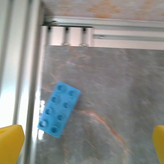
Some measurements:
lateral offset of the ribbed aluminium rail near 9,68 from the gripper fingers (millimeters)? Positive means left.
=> 113
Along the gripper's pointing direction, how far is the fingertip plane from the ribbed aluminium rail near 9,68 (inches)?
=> 4.4
